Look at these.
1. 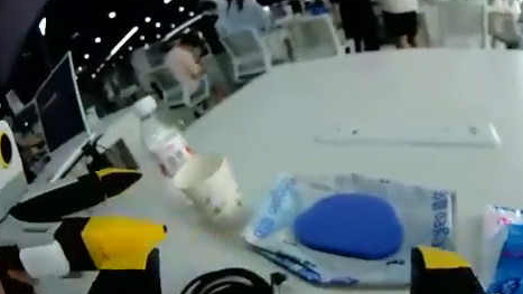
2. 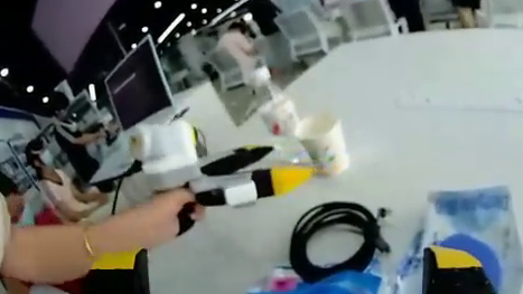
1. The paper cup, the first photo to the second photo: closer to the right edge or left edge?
right edge
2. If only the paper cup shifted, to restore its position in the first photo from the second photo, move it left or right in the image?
left
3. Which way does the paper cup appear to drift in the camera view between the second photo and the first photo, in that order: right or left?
left
